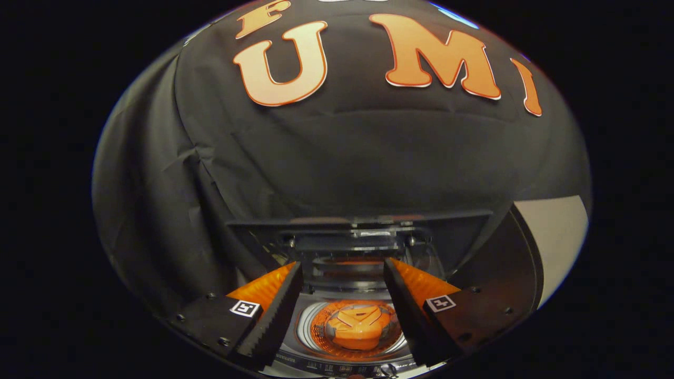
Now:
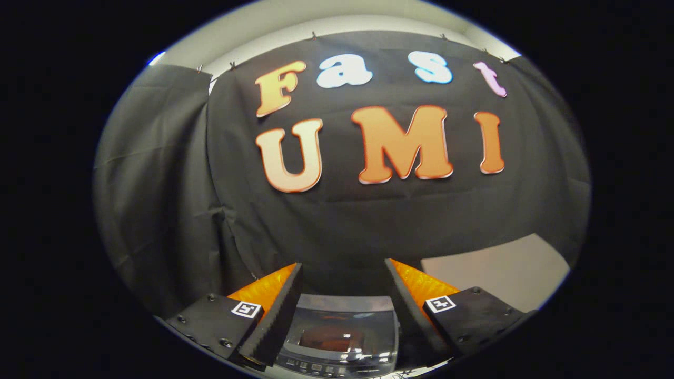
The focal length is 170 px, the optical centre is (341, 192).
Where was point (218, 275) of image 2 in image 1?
[205, 239]
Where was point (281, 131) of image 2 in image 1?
[267, 42]
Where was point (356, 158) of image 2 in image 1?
[379, 57]
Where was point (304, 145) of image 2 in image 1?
[299, 47]
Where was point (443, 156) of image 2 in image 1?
[490, 78]
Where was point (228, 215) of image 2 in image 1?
[204, 155]
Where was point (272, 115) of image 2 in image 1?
[255, 32]
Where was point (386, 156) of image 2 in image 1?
[422, 58]
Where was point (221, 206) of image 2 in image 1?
[194, 146]
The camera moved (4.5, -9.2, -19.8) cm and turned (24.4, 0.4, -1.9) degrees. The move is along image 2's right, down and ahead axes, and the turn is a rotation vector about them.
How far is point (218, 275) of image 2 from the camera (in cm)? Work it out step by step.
Match in image 1: (205, 239)
Lens distortion: too large to triangulate
Depth ≈ 54.3 cm
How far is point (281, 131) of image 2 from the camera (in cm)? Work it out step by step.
Match in image 1: (267, 42)
Lens distortion: too large to triangulate
Depth ≈ 61.9 cm
